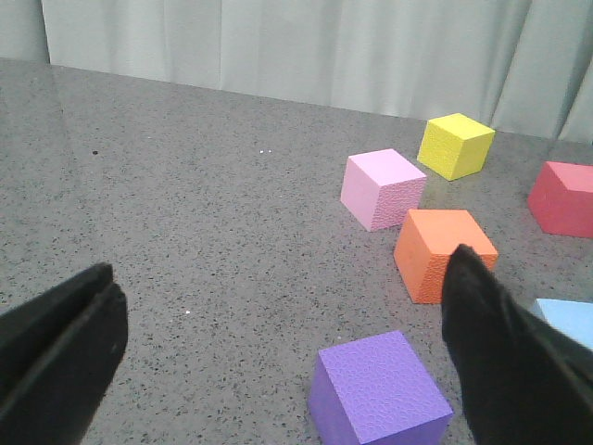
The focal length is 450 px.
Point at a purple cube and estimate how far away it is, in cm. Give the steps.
Location: (375, 390)
Edge pixels: (310, 387), (438, 387)
Size in pixels = 438 − 310 = 128 px
Actual size ≈ 8.0 cm
Distance from the camera = focal length × actual size ÷ size in pixels = 450 × 8.0 ÷ 128 = 28.1 cm
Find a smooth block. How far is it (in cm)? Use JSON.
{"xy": [567, 320], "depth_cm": 32.8}
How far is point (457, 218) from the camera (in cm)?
41.4
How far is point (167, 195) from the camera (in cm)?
50.1
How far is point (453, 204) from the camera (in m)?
0.54
